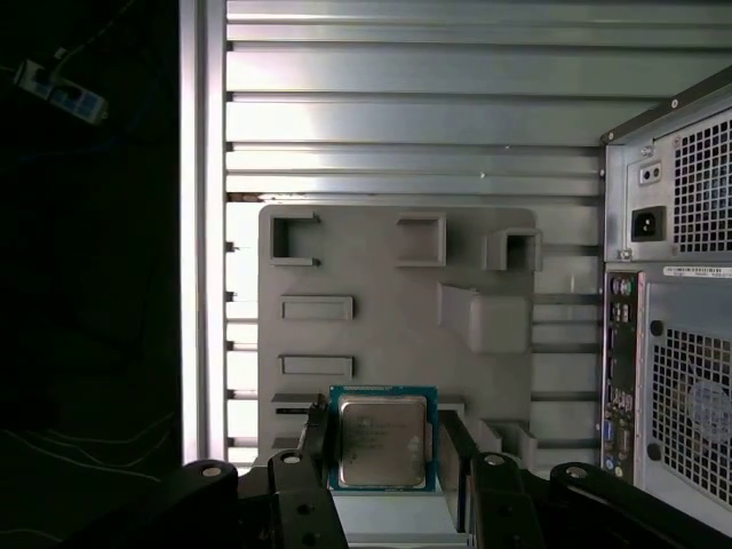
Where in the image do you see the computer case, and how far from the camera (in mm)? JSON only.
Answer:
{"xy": [675, 376], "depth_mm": 277}

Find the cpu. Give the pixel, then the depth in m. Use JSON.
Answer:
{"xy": [383, 442], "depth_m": 0.155}

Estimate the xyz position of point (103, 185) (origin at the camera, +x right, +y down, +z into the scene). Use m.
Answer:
(-0.676, -0.253, 1.167)

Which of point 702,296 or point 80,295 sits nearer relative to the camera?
point 702,296

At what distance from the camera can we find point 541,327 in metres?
0.366

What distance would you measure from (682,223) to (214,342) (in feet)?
1.134

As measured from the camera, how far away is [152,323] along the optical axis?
118.8 cm

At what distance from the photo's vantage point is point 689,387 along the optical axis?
265 millimetres

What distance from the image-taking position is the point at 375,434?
155 mm

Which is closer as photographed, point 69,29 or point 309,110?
point 309,110

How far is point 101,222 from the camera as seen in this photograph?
3.843 feet

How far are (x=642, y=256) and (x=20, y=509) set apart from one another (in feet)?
5.217

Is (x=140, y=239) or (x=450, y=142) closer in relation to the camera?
(x=450, y=142)

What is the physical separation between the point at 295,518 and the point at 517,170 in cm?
33.6

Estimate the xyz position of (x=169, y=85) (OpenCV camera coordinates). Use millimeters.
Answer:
(-500, -510, 1158)

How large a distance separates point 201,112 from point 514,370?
1.062ft

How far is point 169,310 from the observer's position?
118.6 centimetres

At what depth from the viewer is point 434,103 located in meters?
0.359

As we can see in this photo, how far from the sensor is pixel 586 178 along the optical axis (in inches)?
14.21

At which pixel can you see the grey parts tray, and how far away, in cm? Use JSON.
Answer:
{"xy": [389, 252], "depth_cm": 35.6}
